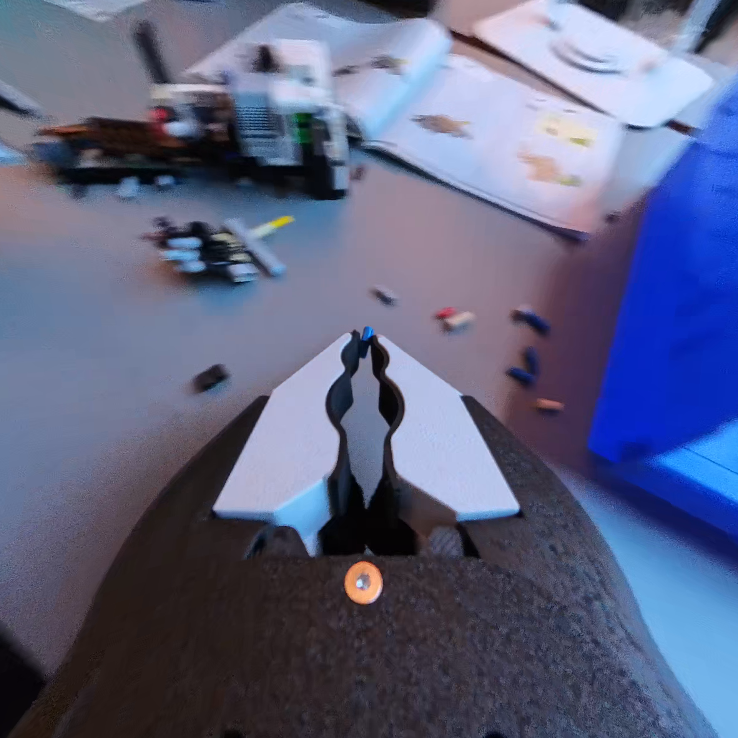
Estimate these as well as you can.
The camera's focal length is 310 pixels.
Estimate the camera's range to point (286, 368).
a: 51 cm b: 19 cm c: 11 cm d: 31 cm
b
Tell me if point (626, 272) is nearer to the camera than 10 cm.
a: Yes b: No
b
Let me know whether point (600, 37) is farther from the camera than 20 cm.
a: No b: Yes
b
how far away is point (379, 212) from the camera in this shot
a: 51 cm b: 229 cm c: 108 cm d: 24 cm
d
